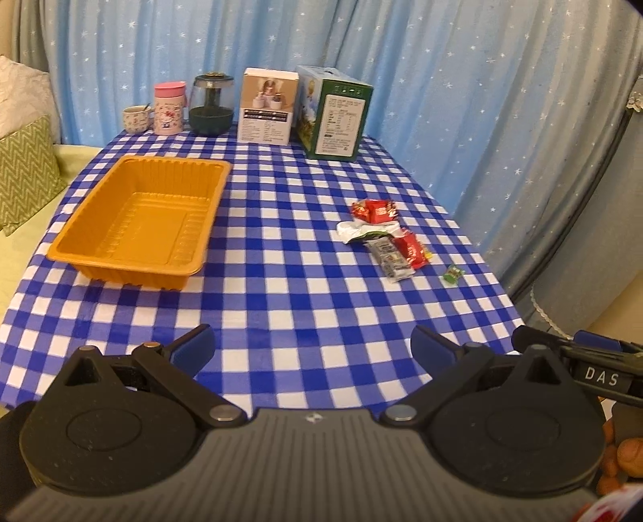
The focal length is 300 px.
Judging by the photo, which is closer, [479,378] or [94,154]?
[479,378]

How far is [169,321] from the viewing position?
32.2 centimetres

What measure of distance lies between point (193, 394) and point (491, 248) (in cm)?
141.5

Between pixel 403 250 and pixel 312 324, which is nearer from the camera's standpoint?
pixel 312 324

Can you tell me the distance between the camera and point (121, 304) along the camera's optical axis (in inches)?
12.54

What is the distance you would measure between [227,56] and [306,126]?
45.5 cm

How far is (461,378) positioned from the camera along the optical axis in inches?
2.75

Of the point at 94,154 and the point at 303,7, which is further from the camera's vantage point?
the point at 94,154

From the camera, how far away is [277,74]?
25.70 inches

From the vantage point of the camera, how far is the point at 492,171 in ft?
3.321

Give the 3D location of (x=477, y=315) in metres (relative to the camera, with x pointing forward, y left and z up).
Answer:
(0.419, -0.260, -0.099)

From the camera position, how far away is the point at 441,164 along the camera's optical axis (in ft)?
3.445

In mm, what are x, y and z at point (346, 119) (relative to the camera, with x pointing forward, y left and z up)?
(657, -78, 317)

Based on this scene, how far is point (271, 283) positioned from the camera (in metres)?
0.400

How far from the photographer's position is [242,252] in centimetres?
43.5

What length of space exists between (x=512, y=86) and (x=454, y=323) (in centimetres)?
98.9

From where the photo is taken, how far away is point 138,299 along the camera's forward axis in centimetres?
33.1

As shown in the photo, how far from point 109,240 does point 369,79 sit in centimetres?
85.5

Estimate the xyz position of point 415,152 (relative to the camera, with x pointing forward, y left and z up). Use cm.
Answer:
(104.2, -38.4, 38.1)

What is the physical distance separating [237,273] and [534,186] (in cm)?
121.1

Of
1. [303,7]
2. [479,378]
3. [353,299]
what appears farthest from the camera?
[303,7]

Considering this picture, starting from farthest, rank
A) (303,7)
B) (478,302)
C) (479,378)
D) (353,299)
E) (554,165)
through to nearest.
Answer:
1. (554,165)
2. (303,7)
3. (478,302)
4. (353,299)
5. (479,378)

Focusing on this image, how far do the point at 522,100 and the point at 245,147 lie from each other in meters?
0.988
